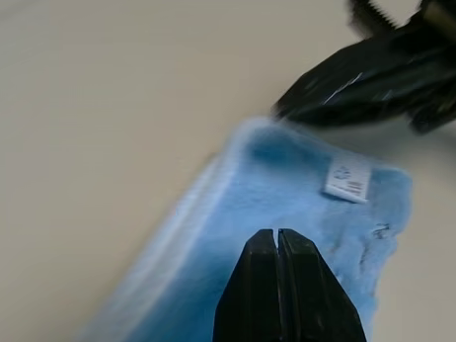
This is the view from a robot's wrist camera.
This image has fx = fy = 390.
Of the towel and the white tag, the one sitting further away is the white tag.
